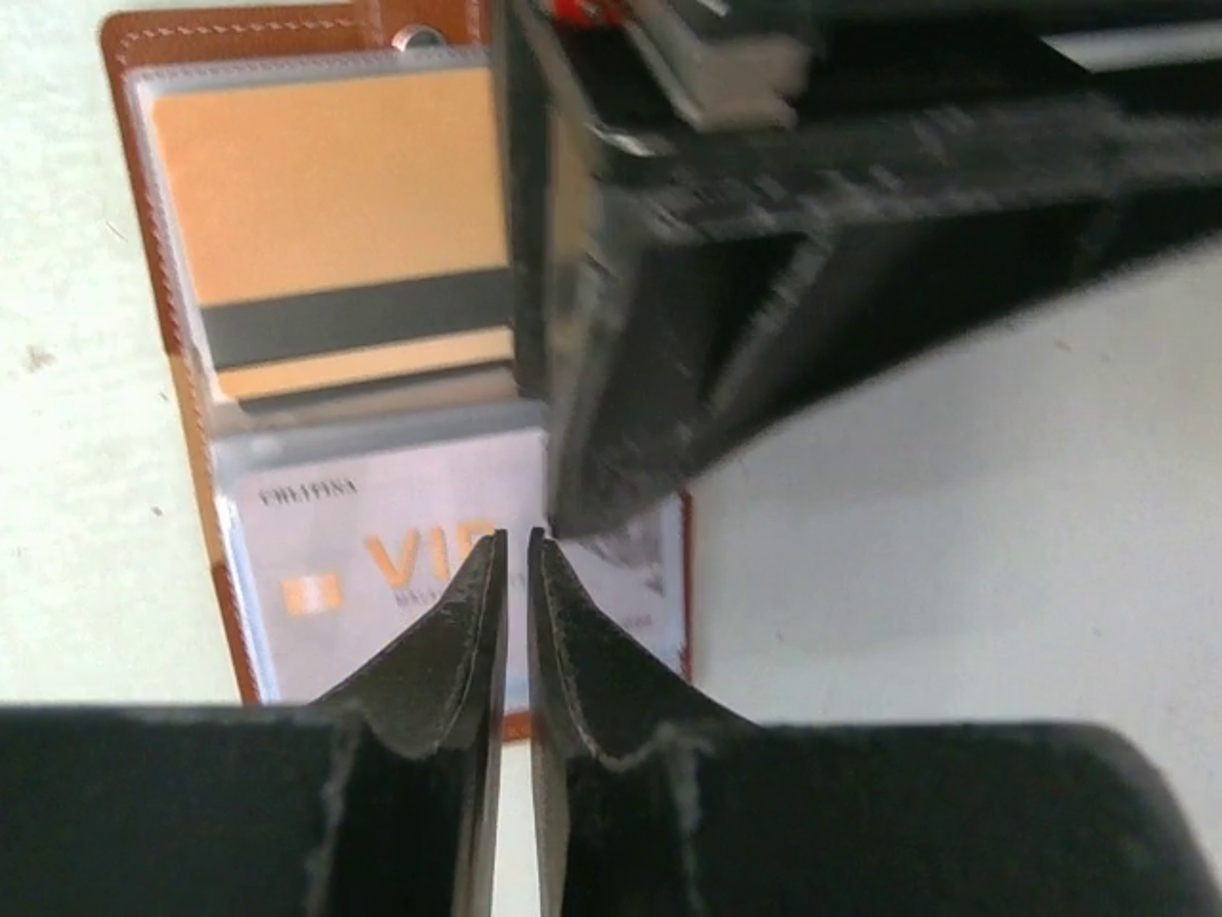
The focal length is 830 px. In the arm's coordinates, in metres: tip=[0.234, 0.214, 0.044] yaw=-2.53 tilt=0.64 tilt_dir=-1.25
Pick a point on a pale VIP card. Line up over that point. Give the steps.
Pale VIP card: at (363, 526)
Where the gripper would land: (494, 511)
Gap right in the image: about -0.027 m
Gap up in the image: about 0.000 m
Image right, in the arm's axes = (cos(yaw), sin(yaw)) = (cos(-2.53), sin(-2.53)) = (-0.819, -0.574)
Image up, in the arm's axes = (-sin(yaw), cos(yaw)) = (0.574, -0.819)
Move = gap right * image right + gap up * image up = -0.027 * (-0.819, -0.574) + 0.000 * (0.574, -0.819) = (0.022, 0.015) m
Goal = tip + move = (0.234, 0.214) + (0.022, 0.015) = (0.256, 0.229) m
Distance to move = sqrt(0.022^2 + 0.015^2) = 0.027 m
Lined up to begin with (within 0.02 m)? 0.027 >= 0.02, so no
